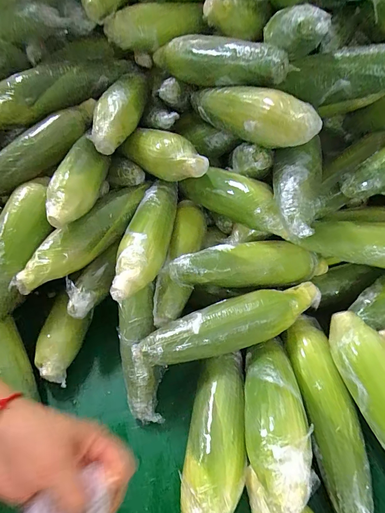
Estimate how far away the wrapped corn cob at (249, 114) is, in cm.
42.5
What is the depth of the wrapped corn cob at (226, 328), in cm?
41.0
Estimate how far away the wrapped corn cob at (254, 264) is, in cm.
43.9
